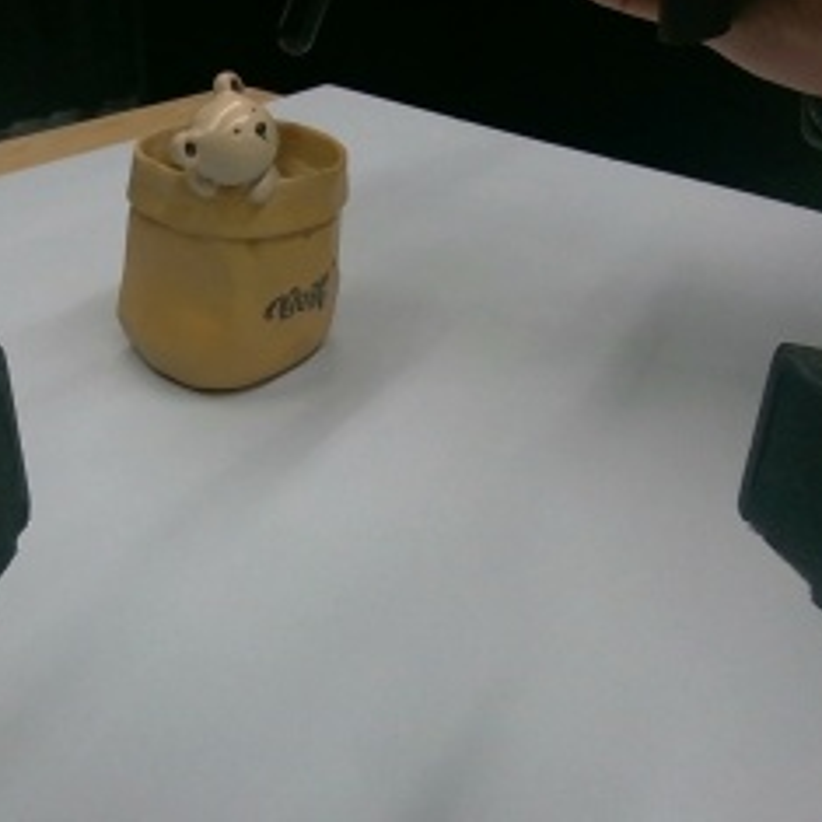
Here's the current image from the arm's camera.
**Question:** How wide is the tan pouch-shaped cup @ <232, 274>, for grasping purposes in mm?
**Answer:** About 73mm.

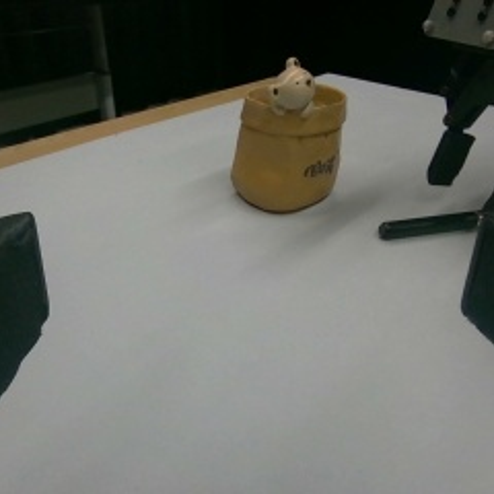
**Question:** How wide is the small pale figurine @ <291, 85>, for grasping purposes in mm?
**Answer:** About 27mm.

